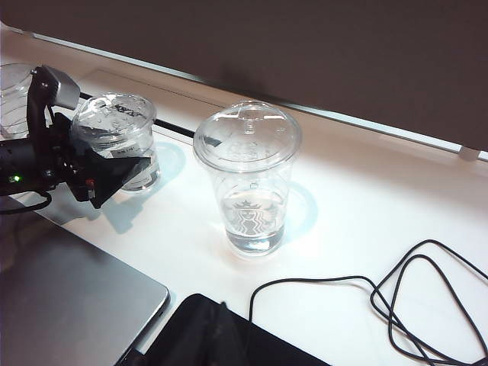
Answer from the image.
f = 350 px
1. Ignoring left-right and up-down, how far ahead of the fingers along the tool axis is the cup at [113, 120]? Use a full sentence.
The forward offset of the cup at [113, 120] from the gripper's fingertips along the gripper's pointing direction is 31.4 centimeters.
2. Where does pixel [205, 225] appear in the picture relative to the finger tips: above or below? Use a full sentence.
Pixel [205, 225] appears above the finger tips in the picture.
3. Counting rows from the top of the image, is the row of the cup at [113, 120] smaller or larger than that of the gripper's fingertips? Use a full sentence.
The row number is smaller for the cup at [113, 120].
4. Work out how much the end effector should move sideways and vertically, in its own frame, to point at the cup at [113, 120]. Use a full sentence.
To line the gripper up with the cup at [113, 120] in its own frame, it should move 15.3 centimeters to the left and 6.7 centimeters down.
